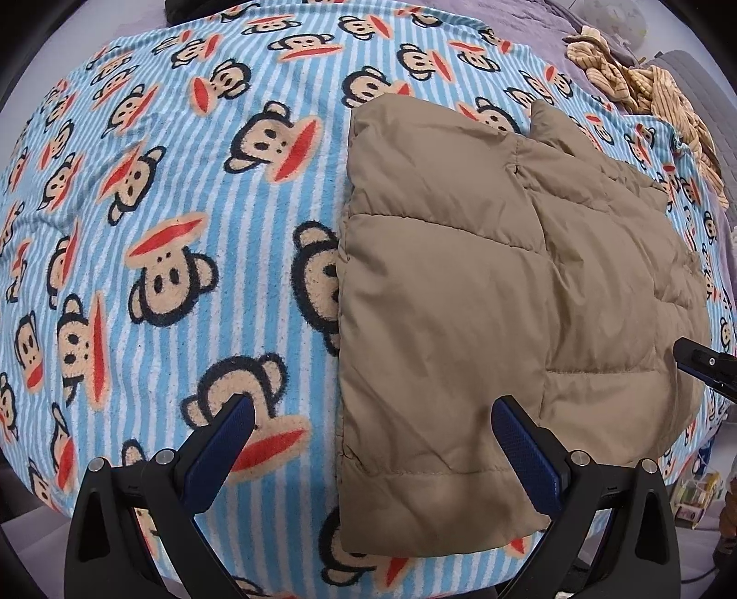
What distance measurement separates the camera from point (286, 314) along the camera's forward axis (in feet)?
0.538

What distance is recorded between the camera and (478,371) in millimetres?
118

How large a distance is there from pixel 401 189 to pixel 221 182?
0.135 meters

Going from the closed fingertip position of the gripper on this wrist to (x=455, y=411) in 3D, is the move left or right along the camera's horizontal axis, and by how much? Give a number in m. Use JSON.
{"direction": "right", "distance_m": 0.038}

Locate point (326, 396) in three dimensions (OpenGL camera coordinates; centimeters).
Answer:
(-2.6, -4.8, -16.1)

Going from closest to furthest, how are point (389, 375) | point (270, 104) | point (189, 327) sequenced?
point (389, 375)
point (189, 327)
point (270, 104)

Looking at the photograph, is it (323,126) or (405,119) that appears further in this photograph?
(323,126)

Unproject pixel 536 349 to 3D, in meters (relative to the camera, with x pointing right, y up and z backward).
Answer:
(0.082, -0.017, -0.123)

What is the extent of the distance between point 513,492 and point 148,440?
0.216 m

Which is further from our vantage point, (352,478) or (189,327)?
(189,327)

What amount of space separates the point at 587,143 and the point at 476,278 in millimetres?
244

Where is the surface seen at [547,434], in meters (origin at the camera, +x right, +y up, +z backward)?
(0.058, -0.039, -0.074)

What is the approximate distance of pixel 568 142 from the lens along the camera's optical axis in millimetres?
172

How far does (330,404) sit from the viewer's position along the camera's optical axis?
0.161 m

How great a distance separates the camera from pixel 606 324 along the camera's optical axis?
0.125 m

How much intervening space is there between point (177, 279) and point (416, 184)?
153 millimetres

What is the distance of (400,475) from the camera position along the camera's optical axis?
0.384 ft

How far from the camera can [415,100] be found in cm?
12.9

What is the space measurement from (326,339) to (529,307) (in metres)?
0.113

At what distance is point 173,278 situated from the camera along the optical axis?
151 millimetres

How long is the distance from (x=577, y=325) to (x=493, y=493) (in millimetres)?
99

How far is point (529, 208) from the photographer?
5.36 inches

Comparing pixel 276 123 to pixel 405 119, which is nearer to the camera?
pixel 405 119

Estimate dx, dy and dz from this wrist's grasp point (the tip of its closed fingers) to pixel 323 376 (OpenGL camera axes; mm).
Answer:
(-28, -2, -32)

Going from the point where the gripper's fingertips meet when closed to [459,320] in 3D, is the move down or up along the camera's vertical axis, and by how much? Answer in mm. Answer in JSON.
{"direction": "up", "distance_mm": 33}

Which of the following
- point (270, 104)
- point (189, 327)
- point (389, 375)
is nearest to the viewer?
point (389, 375)

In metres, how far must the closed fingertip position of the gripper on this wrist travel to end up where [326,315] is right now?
0.057
